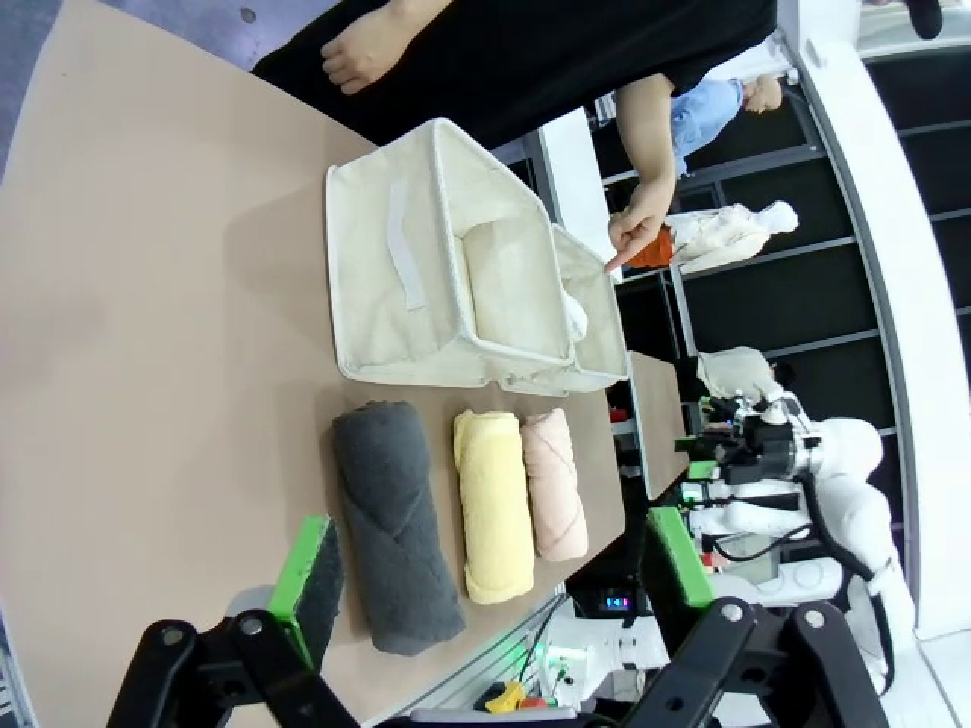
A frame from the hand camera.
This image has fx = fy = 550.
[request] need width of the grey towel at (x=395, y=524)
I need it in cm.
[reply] 7.5 cm, roughly.
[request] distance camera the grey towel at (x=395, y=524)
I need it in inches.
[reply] Its depth is about 16.5 in.
